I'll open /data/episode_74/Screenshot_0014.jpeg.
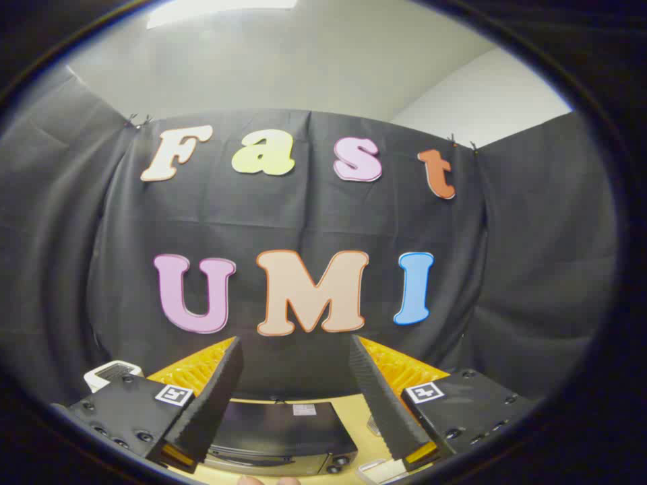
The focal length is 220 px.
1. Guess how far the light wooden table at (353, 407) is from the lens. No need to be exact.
approximately 56 centimeters
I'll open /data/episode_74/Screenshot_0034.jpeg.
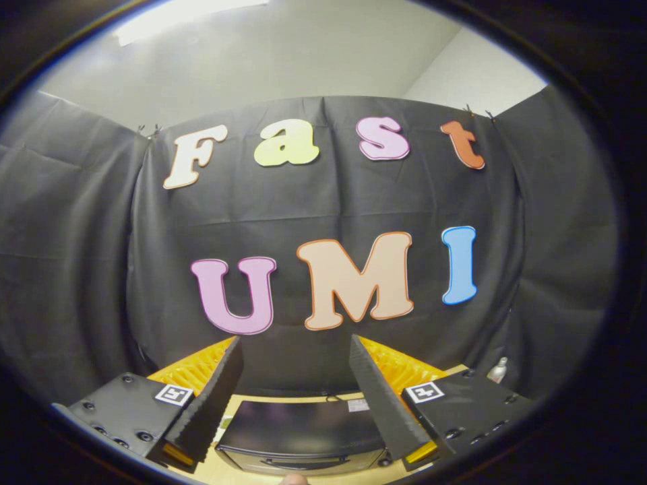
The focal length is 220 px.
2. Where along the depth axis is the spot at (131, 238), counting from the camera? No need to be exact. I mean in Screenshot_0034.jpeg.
approximately 64 centimeters
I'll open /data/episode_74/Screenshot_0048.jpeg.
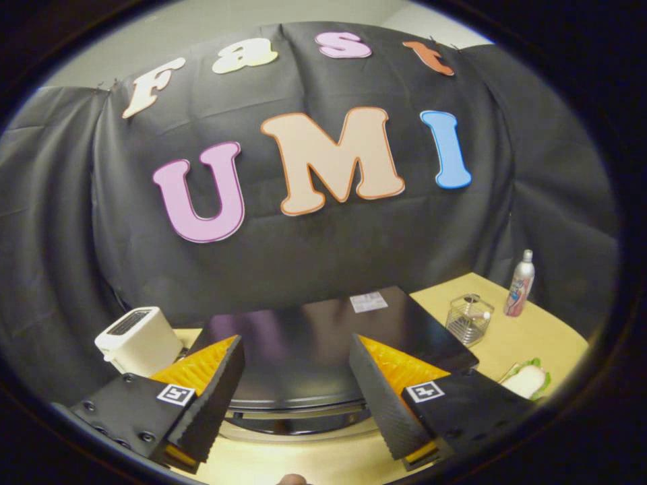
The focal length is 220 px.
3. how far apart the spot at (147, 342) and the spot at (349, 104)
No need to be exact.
approximately 85 centimeters
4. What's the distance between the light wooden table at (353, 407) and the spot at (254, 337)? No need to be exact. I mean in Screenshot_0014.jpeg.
approximately 47 centimeters
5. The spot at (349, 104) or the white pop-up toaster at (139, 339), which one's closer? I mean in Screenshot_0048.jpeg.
the white pop-up toaster at (139, 339)
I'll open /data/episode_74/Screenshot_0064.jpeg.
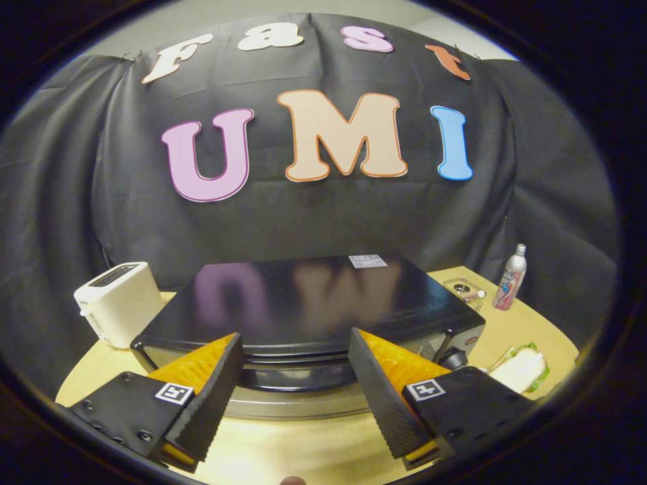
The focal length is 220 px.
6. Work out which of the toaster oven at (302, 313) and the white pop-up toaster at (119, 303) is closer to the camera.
the toaster oven
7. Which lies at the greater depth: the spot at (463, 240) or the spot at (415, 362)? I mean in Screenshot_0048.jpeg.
the spot at (463, 240)
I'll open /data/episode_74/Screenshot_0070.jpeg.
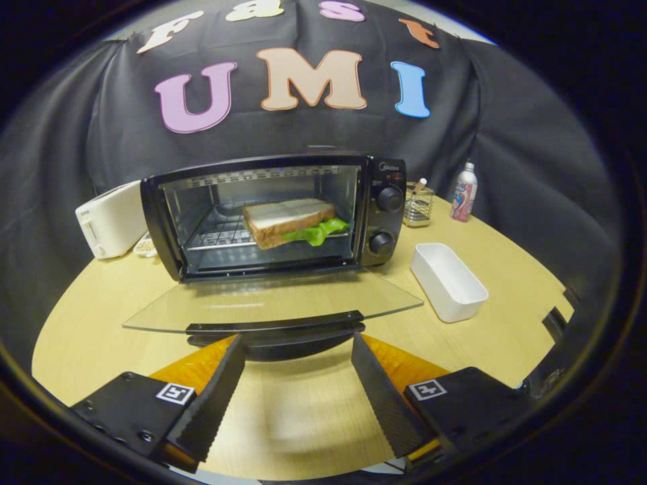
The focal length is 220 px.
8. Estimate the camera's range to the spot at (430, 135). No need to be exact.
approximately 72 centimeters
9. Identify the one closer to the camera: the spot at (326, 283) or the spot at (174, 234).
the spot at (174, 234)
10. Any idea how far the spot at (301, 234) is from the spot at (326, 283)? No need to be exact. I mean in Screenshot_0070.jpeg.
approximately 9 centimeters
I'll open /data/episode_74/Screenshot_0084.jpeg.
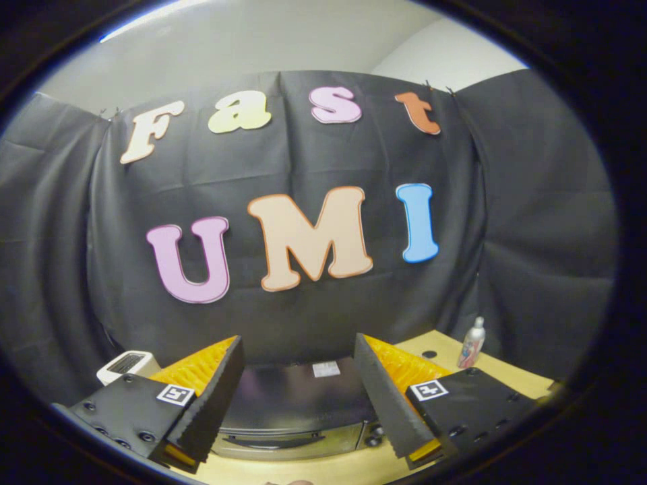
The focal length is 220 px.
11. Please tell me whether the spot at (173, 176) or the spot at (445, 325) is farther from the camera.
the spot at (445, 325)
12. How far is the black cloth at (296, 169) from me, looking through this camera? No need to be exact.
approximately 64 centimeters
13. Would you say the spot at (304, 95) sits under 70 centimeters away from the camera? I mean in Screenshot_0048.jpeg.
yes
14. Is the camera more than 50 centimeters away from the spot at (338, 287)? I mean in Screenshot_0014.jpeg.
yes
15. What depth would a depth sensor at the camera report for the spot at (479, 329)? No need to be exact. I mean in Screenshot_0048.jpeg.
approximately 34 centimeters
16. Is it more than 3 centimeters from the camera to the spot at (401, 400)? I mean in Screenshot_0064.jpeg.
yes
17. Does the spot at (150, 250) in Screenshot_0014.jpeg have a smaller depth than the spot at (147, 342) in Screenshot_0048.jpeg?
no
